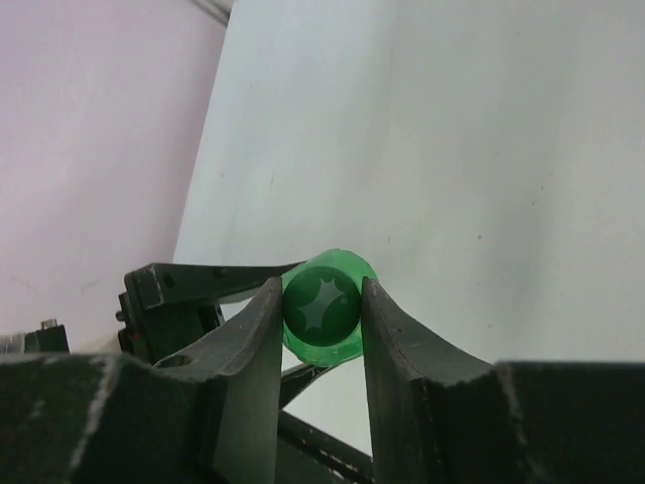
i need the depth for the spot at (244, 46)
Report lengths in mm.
762 mm
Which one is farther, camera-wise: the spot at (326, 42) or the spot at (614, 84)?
The spot at (326, 42)
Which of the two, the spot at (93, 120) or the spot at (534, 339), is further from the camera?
The spot at (93, 120)
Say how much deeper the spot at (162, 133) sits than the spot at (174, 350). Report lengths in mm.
587 mm
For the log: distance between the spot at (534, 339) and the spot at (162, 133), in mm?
743 mm
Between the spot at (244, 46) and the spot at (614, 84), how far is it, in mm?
638 mm
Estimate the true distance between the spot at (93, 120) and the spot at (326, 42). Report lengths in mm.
430 mm
